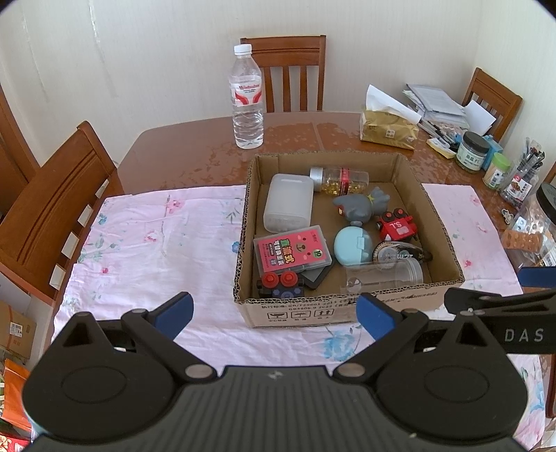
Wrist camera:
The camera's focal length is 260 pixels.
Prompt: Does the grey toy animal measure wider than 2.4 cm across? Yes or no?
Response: Yes.

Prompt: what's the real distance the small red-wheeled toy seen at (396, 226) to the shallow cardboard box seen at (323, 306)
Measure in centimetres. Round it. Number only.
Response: 16

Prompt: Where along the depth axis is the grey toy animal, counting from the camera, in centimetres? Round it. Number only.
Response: 33

